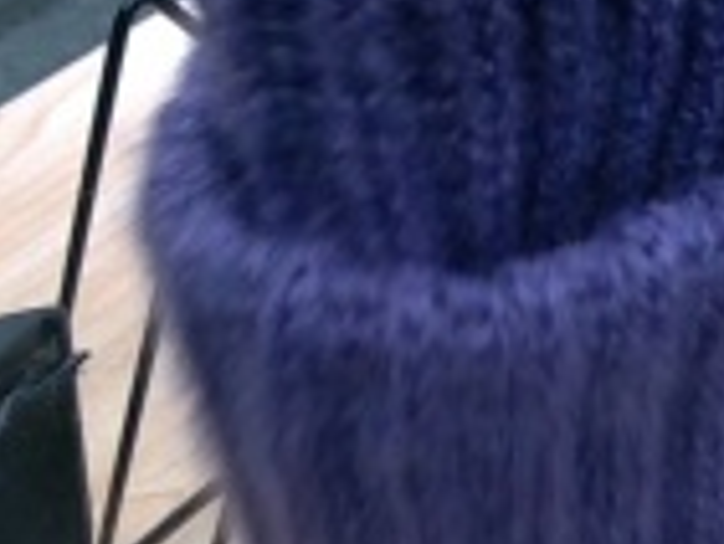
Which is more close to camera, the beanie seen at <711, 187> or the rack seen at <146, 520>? The beanie
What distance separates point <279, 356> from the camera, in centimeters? 8.6 centimeters
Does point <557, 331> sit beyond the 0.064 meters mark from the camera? Yep
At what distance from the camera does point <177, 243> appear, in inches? 3.4 inches
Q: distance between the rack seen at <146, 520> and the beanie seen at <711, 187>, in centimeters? 28.4 centimeters
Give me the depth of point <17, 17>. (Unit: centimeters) 141.6 centimeters
